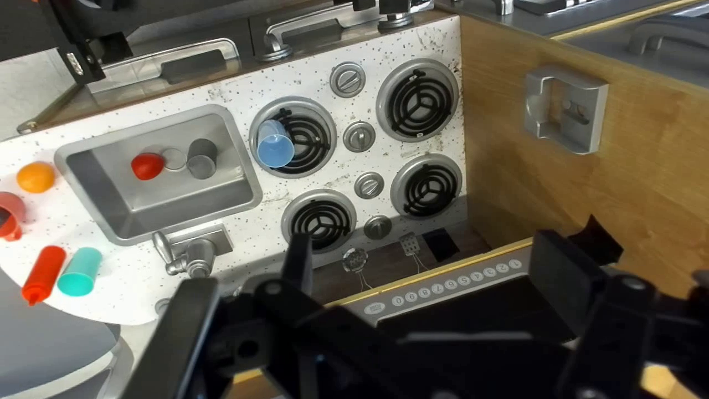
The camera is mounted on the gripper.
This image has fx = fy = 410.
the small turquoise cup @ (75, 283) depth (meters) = 0.590
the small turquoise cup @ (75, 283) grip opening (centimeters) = 4.4
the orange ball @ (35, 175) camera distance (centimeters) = 53.3
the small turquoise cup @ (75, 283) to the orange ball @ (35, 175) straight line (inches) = 6.5
